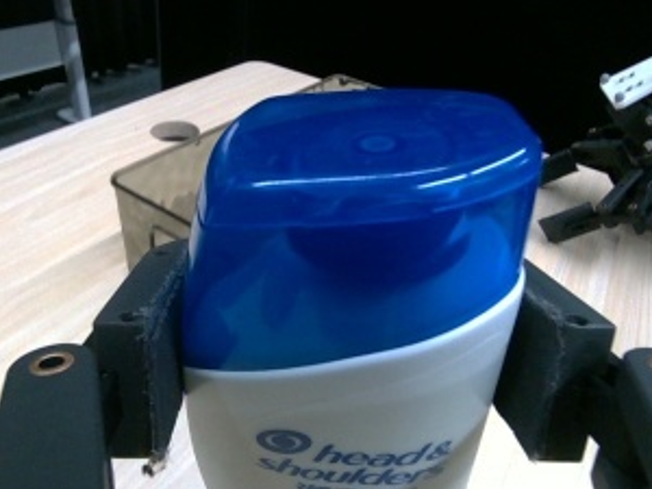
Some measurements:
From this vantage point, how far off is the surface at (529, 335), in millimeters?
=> 81 millimeters, roughly.
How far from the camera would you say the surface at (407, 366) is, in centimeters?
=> That's 6.9 centimeters.
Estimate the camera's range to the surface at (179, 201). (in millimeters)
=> Estimated at 320 millimeters.
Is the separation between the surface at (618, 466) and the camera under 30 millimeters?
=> no
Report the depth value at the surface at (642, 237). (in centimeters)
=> About 44.0 centimeters.
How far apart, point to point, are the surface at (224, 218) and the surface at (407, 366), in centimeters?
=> Close to 3.4 centimeters.
